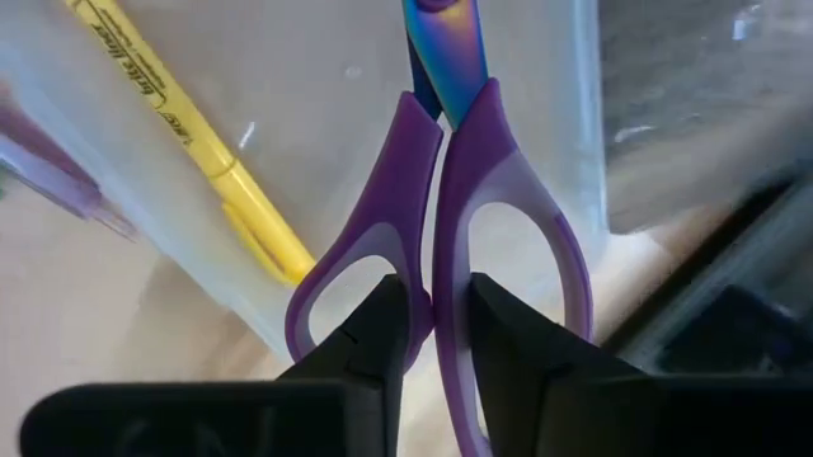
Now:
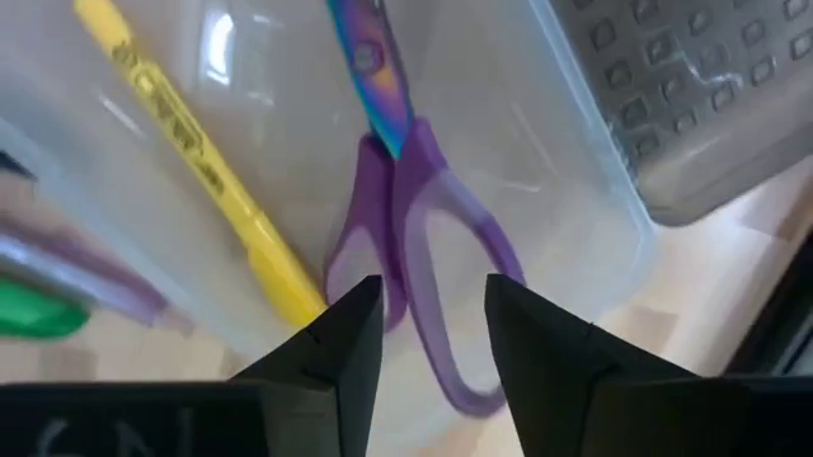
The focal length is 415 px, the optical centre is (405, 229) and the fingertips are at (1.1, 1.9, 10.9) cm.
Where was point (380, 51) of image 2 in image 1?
out of view
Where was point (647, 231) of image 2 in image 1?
[599, 235]
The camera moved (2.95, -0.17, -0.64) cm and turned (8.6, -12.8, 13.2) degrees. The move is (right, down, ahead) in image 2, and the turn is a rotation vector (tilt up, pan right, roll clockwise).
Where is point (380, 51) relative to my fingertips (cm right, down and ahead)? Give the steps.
In image 1: out of view, so can't triangulate
Depth by eye ~ 13.0 cm
Right of the camera = (x - centre x) * depth / focal length = (380 - 405) * 13.0 / 415 = -0.8 cm
Down from the camera = (y - centre y) * depth / focal length = (51 - 229) * 13.0 / 415 = -5.6 cm
From the fingertips = (right, down, depth) - fingertips = (-0.8, -5.6, 13.0) - (1.1, 1.9, 10.9) = (-1.9, -7.5, 2.1) cm
Between the fingers? no
